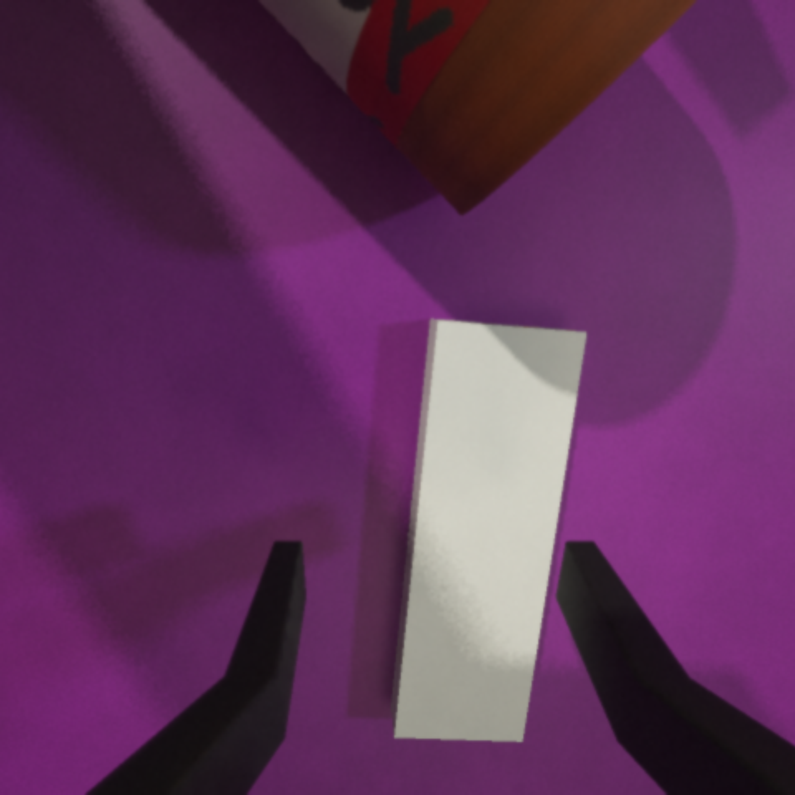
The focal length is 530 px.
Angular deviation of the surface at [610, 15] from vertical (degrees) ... 60
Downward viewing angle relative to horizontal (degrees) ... 77
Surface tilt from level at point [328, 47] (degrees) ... 83
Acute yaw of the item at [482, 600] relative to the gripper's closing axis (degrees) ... 85
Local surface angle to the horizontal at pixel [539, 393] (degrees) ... 0
